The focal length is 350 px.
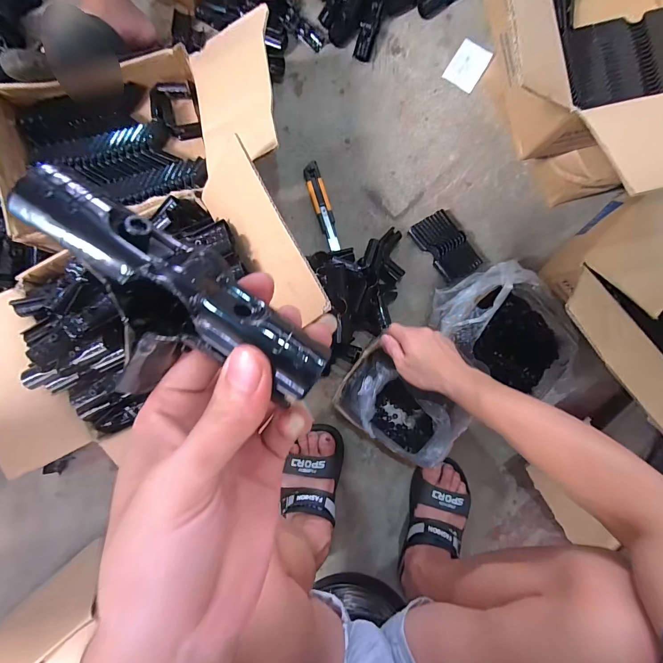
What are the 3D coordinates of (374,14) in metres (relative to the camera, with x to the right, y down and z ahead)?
(0.085, -0.622, 0.685)

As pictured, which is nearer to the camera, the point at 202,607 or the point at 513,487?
the point at 202,607

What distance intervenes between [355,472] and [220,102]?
2.192 ft

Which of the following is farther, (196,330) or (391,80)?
(391,80)

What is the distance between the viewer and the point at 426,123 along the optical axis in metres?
0.70

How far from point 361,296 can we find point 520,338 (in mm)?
315

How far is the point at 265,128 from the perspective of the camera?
491 mm

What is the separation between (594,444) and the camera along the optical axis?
329mm

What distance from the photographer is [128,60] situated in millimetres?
621

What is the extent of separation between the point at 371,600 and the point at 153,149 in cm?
91.0

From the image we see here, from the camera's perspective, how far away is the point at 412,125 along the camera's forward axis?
0.70 meters

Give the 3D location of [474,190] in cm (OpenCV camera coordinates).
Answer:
(28.6, -28.3, 69.8)

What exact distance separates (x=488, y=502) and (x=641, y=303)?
0.43m

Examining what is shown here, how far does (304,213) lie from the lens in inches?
27.21

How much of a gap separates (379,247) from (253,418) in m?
0.50

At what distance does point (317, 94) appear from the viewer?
2.307ft

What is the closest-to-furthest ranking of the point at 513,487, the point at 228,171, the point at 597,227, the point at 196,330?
the point at 196,330 < the point at 228,171 < the point at 597,227 < the point at 513,487

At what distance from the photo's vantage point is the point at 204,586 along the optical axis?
0.14 metres

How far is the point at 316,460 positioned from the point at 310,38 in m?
0.82

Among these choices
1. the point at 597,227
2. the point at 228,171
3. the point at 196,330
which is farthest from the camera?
the point at 597,227

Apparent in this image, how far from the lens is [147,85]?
2.086ft

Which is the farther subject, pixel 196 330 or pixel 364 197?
pixel 364 197

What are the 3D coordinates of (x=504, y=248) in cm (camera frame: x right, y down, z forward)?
(33.8, -16.2, 68.3)
